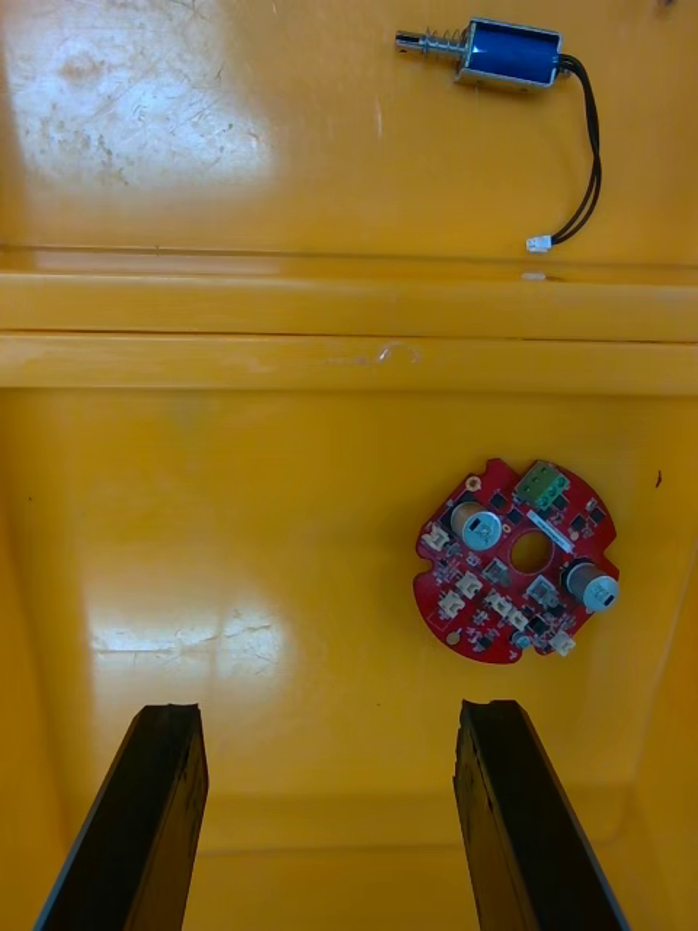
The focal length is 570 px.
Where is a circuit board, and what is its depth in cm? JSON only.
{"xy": [480, 602], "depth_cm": 24.3}
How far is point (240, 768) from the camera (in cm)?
28.7
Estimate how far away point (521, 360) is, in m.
0.158
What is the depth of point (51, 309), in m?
0.149
